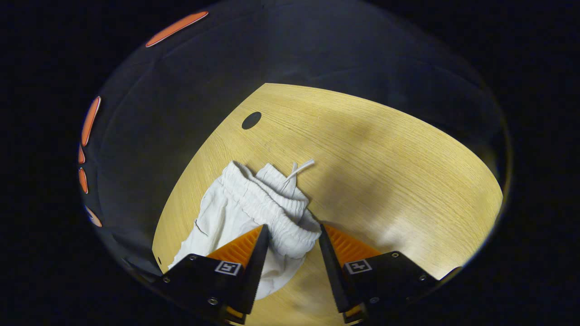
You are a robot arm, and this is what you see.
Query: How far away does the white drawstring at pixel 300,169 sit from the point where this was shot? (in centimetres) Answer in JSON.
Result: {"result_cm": 19.4}
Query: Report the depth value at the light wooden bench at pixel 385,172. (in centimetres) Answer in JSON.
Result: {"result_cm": 14.4}
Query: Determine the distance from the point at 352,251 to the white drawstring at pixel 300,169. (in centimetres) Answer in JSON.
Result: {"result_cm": 13.5}
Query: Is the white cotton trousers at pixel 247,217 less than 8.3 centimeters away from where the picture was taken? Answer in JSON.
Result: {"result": false}
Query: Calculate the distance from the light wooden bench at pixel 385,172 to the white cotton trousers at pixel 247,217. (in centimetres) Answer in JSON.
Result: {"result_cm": 18.0}
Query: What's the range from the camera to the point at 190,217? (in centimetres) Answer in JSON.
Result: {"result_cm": 26.9}
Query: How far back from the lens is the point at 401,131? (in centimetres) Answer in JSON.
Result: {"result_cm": 15.4}
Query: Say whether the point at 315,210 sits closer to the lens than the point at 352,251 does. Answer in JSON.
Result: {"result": false}
